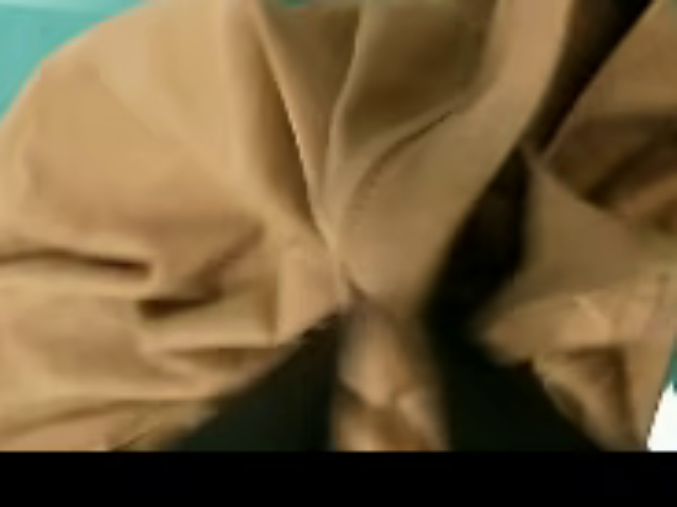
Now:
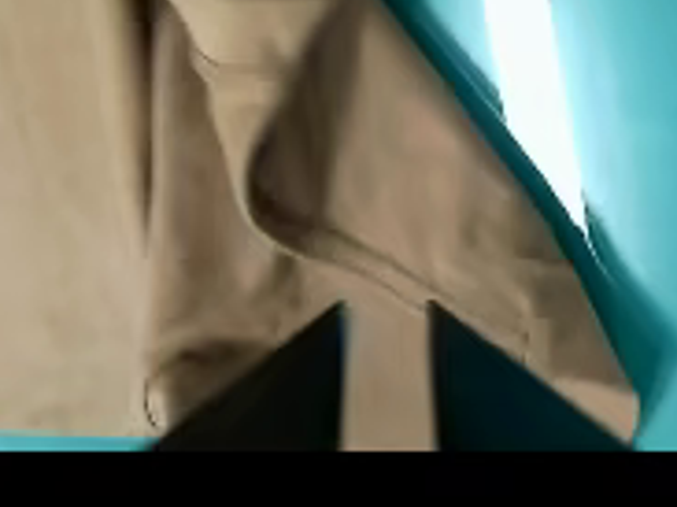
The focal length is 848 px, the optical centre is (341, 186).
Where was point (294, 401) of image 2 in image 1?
on the gripper
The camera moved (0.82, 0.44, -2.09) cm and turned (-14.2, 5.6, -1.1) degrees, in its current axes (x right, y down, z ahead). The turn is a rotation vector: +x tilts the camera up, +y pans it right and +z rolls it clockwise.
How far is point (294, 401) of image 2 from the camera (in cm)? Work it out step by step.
Same point in image 1: it moves with the camera, so can't triangulate
Depth ≈ 12.0 cm
